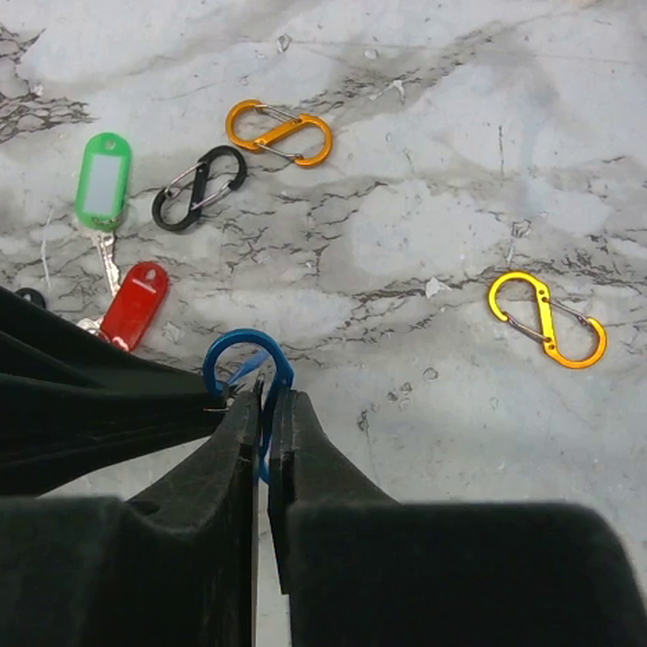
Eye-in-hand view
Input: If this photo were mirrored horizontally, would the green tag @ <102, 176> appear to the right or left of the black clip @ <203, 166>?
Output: right
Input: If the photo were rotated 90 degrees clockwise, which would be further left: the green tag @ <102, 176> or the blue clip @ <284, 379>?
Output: the blue clip
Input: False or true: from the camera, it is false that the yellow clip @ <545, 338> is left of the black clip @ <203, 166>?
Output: true
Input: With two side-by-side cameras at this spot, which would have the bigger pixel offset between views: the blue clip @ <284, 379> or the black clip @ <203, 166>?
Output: the blue clip
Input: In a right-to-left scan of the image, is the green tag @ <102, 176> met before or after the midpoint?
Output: after
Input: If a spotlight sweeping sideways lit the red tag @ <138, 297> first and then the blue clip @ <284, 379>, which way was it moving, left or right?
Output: right
